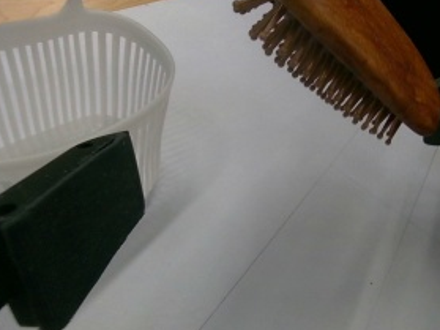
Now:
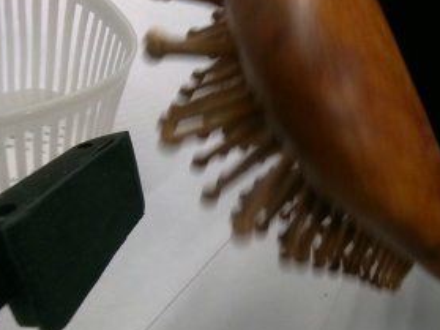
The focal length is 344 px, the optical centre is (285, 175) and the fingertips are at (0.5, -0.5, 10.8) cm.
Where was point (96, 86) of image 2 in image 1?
[144, 108]
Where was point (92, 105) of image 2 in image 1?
[141, 125]
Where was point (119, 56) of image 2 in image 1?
[160, 78]
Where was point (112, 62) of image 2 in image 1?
[155, 85]
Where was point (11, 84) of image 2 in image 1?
[74, 113]
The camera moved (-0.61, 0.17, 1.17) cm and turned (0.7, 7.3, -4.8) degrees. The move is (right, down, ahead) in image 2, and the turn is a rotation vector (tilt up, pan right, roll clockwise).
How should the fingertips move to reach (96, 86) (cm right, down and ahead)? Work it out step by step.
In image 1: (144, 108)
Lens distortion: small
Corrected for the turn = (144, 108) rotated by (-0.7, -7.3, 4.8) degrees = (97, 94)
Disparity in y = 94 - 86 = 8 px, too small to triangulate
Depth: about 15.2 cm
Right of the camera = (x - centre x) * depth / focal length = (96 - 285) * 15.2 / 344 = -8.4 cm
Down from the camera = (y - centre y) * depth / focal length = (86 - 175) * 15.2 / 344 = -3.9 cm
From the fingertips = (right, down, depth) - fingertips = (-8.4, -3.9, 15.2) - (0.5, -0.5, 10.8) = (-8.9, -3.4, 4.4) cm
Between the fingers? no
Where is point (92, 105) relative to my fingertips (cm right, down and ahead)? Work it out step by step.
In image 1: (141, 125)
Lens distortion: small
Corrected for the turn = (141, 125) rotated by (-0.7, -7.3, 4.8) degrees = (92, 112)
Disparity in y = 112 - 105 = 7 px, too small to triangulate
Depth: about 15.7 cm
Right of the camera = (x - centre x) * depth / focal length = (92 - 285) * 15.7 / 344 = -8.8 cm
Down from the camera = (y - centre y) * depth / focal length = (105 - 175) * 15.7 / 344 = -3.2 cm
From the fingertips = (right, down, depth) - fingertips = (-8.8, -3.2, 15.7) - (0.5, -0.5, 10.8) = (-9.3, -2.7, 4.9) cm
Between the fingers? no
